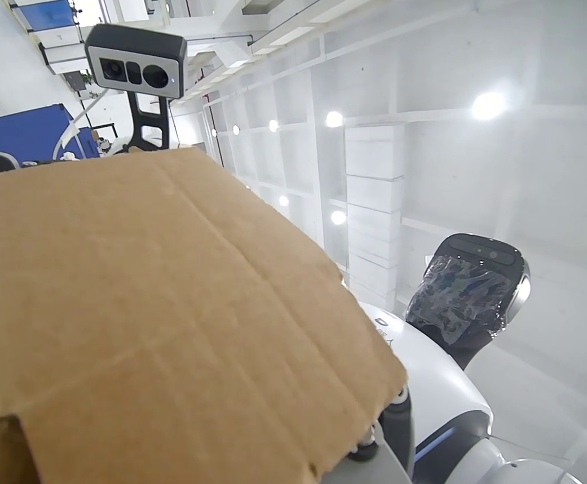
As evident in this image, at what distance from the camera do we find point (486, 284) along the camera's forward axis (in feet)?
1.607

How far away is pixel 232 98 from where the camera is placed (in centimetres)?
787.6

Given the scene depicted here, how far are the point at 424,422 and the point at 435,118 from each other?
18.945 feet

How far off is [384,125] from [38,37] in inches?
285.26

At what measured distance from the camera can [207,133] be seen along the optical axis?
8215 millimetres

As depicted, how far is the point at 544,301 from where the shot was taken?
4.351 metres

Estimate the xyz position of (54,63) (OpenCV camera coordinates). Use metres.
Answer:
(-5.240, -3.987, 5.145)

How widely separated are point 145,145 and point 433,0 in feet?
20.318

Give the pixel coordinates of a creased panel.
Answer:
(170, 296)

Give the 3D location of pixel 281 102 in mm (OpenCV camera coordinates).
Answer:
(-317, -3589, 7001)

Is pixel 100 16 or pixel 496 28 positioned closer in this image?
pixel 496 28

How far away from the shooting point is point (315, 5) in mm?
4814

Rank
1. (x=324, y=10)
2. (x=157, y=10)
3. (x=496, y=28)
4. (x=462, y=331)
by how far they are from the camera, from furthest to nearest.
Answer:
(x=157, y=10) > (x=324, y=10) > (x=496, y=28) > (x=462, y=331)

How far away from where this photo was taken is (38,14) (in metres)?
4.059

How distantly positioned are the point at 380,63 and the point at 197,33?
4.070m

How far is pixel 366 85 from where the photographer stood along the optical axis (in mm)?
5728

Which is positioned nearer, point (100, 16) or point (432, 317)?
point (432, 317)

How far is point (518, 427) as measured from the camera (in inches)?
181.37
